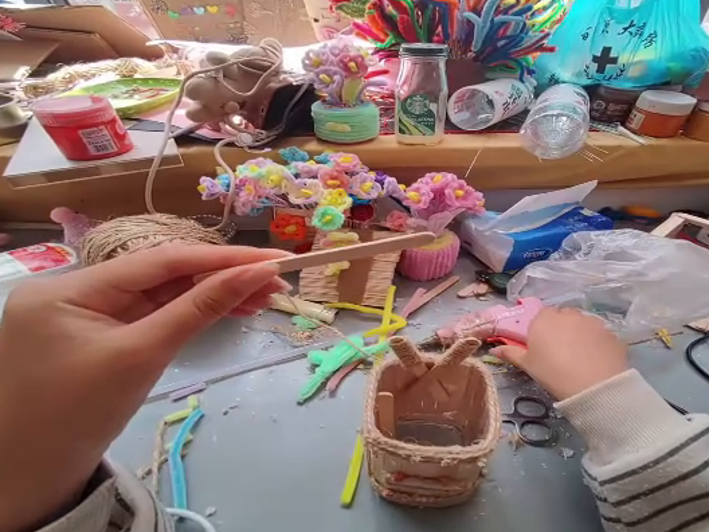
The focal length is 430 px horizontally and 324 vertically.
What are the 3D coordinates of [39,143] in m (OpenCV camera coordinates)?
(-0.297, -0.157, 0.431)

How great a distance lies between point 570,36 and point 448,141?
273 mm

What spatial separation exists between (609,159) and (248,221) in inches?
17.23

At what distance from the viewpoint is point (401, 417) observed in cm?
32.2

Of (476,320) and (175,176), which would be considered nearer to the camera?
(476,320)

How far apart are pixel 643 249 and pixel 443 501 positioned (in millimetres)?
235

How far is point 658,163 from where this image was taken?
0.452m

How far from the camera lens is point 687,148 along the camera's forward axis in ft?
1.453

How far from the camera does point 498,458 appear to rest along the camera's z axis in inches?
11.59

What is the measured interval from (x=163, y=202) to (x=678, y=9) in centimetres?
64.5

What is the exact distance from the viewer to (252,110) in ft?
1.500

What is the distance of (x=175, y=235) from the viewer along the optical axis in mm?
372

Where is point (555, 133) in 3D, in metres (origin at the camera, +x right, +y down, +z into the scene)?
(0.201, -0.177, 0.392)

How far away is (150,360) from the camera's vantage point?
0.486ft

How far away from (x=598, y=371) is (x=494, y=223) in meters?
0.232

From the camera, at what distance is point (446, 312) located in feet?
1.375

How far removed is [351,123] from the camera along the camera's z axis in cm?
42.2

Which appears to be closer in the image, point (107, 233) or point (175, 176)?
point (107, 233)

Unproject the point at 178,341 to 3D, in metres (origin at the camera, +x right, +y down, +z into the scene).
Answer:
(-0.056, 0.032, 0.150)

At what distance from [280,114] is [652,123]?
1.431 feet
